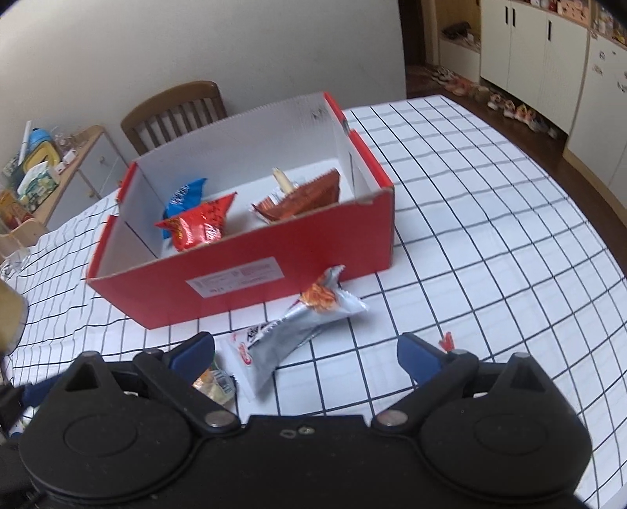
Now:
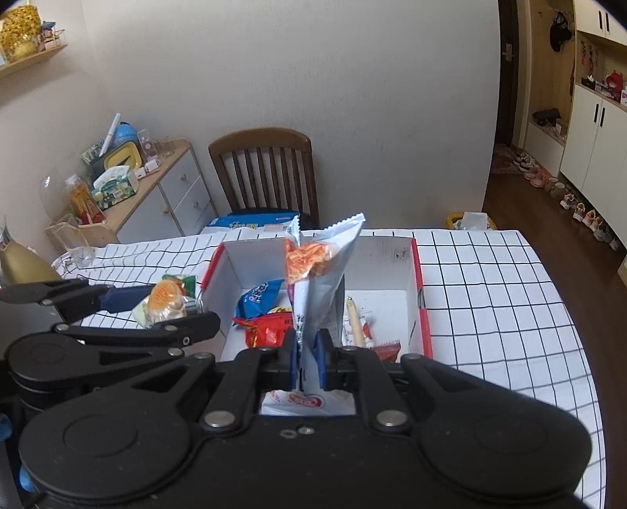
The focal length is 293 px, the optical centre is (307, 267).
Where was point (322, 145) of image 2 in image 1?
[231, 90]
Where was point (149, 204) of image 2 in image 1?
[73, 190]
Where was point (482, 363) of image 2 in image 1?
[445, 200]
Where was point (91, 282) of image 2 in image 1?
[30, 278]
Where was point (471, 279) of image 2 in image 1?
[404, 136]
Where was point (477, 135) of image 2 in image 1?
[385, 45]
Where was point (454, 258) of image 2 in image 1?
[381, 125]
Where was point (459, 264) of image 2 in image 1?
[388, 128]
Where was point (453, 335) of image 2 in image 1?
[403, 182]
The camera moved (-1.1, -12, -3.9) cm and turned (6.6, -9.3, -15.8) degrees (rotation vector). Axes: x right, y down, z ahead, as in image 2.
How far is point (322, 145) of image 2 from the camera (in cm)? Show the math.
Match in image 1: (231, 90)
Lens distortion: too large to triangulate
Depth ~ 107.1 cm
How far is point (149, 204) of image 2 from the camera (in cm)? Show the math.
Match in image 1: (73, 190)
Lens distortion: too large to triangulate
Depth ~ 83.8 cm
